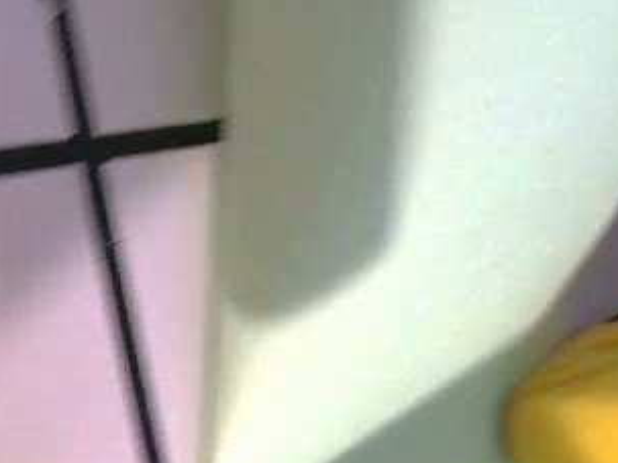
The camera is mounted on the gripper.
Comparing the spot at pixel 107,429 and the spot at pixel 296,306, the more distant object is the spot at pixel 296,306.
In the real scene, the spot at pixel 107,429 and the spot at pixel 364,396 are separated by 53 millimetres, point to point.
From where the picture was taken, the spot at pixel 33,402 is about 103 millimetres away.
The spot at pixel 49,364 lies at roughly 106 millimetres from the camera.
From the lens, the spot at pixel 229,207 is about 131 millimetres away.
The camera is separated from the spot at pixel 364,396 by 147 millimetres.
